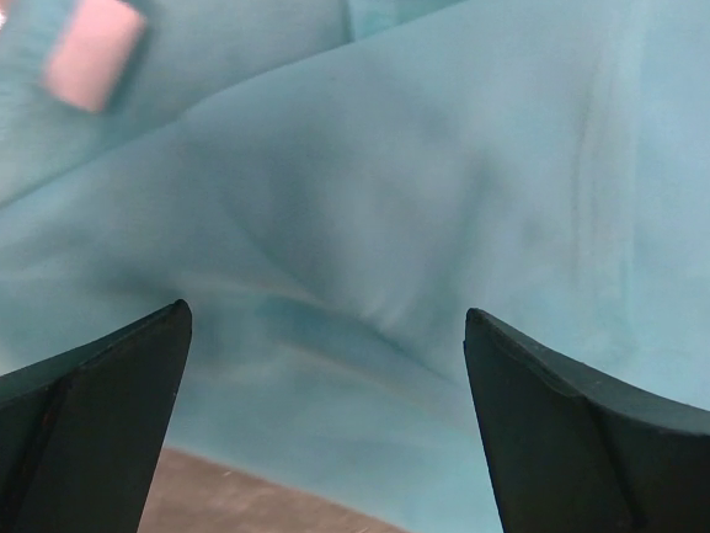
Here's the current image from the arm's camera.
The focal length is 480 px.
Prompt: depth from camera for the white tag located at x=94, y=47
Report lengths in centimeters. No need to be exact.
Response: 12 cm.

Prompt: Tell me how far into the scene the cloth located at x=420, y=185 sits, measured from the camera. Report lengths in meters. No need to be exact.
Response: 0.16 m.

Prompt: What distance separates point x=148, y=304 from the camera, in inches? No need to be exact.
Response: 6 in.

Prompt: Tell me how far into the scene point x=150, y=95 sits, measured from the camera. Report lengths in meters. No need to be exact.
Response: 0.13 m.

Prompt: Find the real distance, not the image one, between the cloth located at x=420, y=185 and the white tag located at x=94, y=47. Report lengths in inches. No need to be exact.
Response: 4 in.

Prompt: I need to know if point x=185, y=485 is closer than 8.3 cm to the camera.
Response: No.

